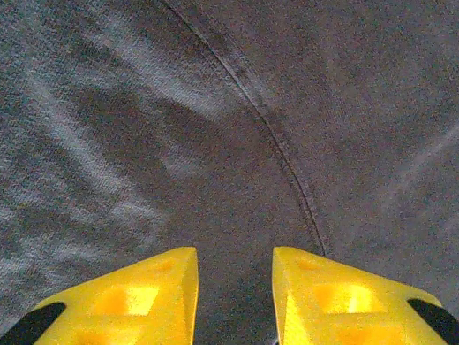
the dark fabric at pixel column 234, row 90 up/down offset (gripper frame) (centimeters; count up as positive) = +3.0
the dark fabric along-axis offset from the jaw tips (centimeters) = 5.6
